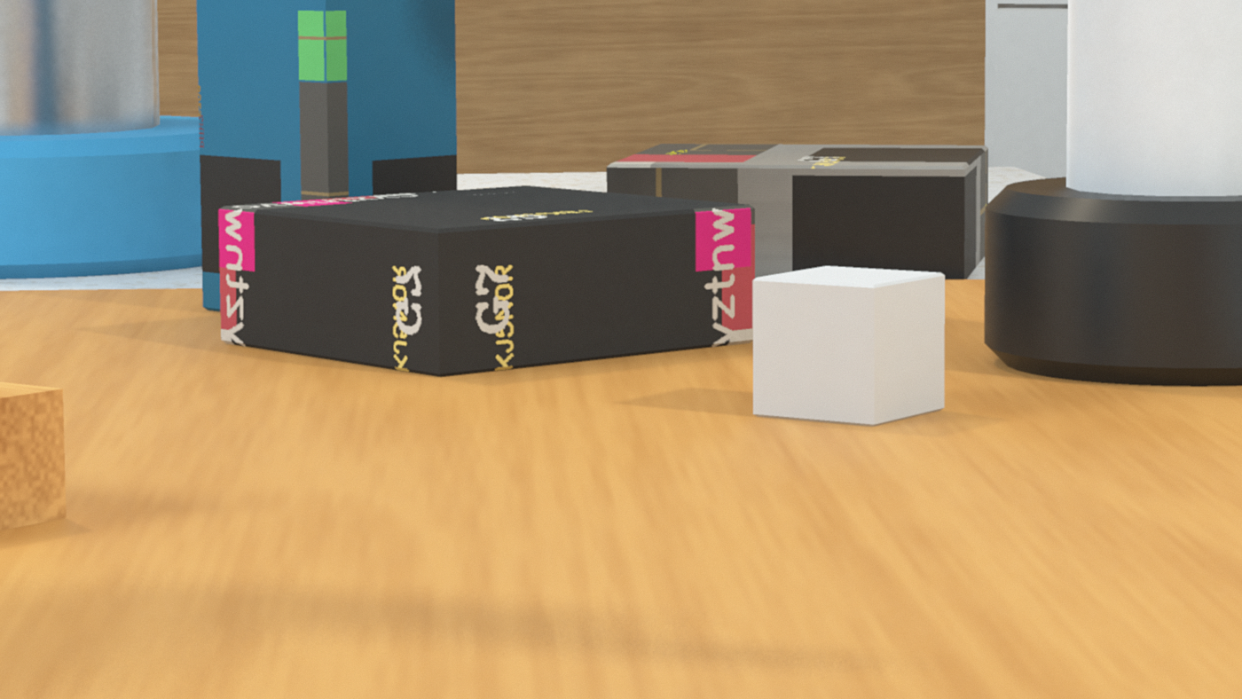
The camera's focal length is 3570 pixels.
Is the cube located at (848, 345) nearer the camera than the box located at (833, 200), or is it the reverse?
The cube.
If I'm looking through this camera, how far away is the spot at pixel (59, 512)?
About 53.4 cm.
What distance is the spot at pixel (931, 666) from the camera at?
About 42.6 cm.
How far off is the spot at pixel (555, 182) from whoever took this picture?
About 122.0 cm.
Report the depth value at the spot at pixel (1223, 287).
About 66.8 cm.
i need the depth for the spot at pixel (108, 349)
About 74.3 cm.
